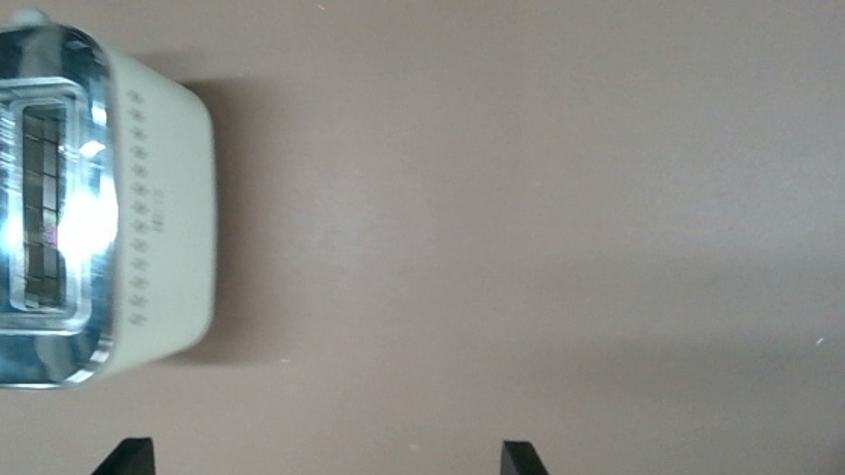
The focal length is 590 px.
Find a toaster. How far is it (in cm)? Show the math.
Pixel: (147, 232)
Edges: (18, 21), (100, 377)
Size in the image = √((100 - 18)² + (377 - 21)²) = 365 px
Real size ≈ 25.2 cm
Depth = focal length · real size / size in the image = 590 · 25.2 / 365 = 40.7 cm
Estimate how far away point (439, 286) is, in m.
0.520
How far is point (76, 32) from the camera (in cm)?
39.4
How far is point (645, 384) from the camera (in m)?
0.489
